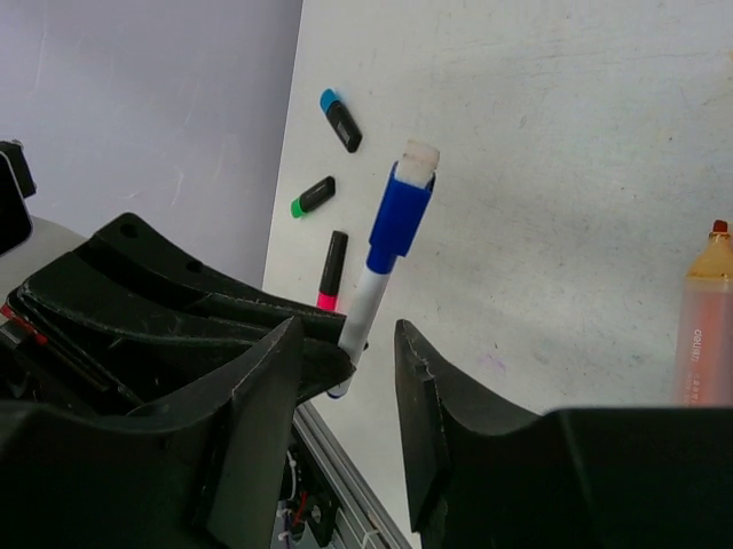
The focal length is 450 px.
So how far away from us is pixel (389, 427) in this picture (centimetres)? 41.7
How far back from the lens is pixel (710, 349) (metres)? 0.184
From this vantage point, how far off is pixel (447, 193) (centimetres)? 36.2
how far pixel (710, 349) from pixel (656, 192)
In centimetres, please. 8.2
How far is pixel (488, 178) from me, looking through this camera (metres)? 0.323
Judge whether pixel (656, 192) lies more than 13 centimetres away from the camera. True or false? True
